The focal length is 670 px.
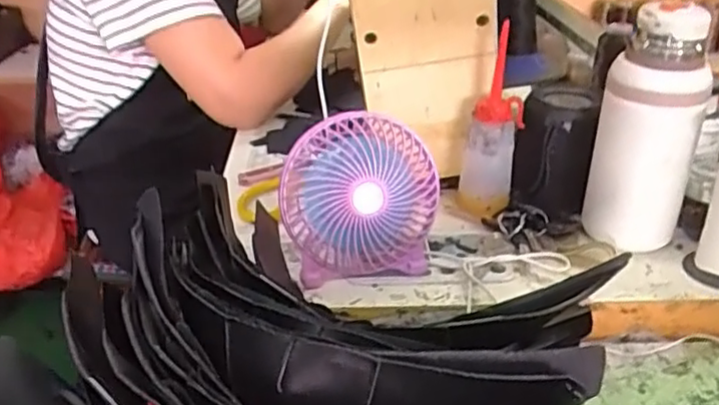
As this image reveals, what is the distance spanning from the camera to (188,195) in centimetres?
93.0

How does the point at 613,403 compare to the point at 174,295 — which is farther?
the point at 613,403

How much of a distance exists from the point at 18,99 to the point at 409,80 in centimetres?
138.0

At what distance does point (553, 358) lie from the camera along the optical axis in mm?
354

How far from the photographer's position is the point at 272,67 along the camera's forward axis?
86.0 cm

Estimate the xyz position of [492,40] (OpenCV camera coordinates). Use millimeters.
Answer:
(126, -154, 638)

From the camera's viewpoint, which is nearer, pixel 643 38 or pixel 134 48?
pixel 643 38

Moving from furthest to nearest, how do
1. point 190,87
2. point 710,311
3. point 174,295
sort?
point 190,87, point 710,311, point 174,295

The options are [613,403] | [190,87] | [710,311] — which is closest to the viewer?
[613,403]

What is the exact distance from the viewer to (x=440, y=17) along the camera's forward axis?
624mm

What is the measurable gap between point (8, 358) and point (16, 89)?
5.019ft

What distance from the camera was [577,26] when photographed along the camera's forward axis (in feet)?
3.792

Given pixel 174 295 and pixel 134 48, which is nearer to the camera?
pixel 174 295

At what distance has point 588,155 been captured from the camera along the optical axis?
63.5 cm

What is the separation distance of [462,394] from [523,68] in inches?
16.75

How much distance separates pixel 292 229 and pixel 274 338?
20.9 cm

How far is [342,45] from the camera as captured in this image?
1097 mm

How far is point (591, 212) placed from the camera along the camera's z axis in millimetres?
629

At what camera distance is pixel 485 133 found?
631 mm

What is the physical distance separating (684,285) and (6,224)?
1.652m

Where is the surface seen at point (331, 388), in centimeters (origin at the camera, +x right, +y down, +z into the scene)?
(-1.4, 9.7, 34.9)

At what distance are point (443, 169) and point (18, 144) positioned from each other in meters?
1.446

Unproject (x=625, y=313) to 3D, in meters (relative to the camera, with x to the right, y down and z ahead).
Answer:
(0.219, 0.091, 0.552)
